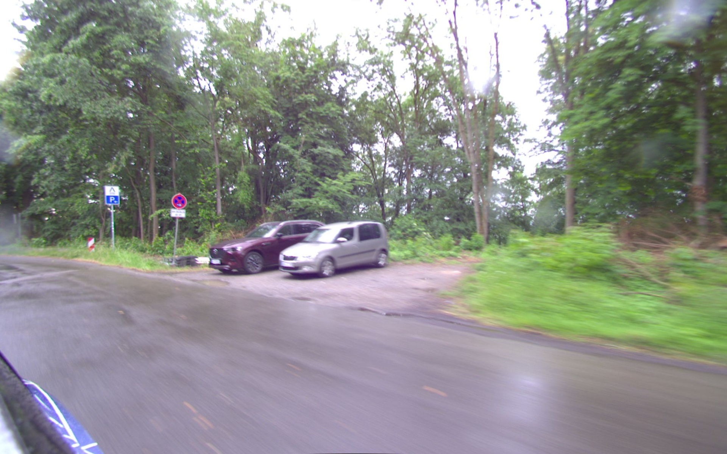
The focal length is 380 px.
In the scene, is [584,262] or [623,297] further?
[584,262]

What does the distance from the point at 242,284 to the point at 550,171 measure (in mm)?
29765

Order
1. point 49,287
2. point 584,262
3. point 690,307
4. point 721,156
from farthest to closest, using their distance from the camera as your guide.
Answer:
point 721,156 → point 49,287 → point 584,262 → point 690,307

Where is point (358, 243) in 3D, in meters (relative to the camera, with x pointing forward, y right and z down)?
(11.97, 0.01, 0.55)

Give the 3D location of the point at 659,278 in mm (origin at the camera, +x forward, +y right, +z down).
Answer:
(8709, 6959, 1185)

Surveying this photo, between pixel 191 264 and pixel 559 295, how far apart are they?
1380 cm

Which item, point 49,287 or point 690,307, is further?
point 49,287

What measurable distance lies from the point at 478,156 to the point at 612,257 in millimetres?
16990

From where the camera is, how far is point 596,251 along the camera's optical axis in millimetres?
7795

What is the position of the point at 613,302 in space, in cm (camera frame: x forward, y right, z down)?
(649, 439, 129)

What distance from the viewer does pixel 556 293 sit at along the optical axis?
6703mm

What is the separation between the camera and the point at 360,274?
11.9 meters

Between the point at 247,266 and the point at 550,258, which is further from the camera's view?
the point at 247,266

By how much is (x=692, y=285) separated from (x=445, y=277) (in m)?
5.40

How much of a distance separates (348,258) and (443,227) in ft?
46.9

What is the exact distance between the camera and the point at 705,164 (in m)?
13.8

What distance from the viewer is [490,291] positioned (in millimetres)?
7967

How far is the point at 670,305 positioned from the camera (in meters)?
6.98

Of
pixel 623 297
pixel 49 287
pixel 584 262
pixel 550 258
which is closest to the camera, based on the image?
pixel 623 297

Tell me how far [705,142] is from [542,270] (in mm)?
11195

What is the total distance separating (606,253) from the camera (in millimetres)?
7415

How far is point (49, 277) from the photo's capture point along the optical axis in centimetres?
1293

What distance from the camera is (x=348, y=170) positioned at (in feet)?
82.4
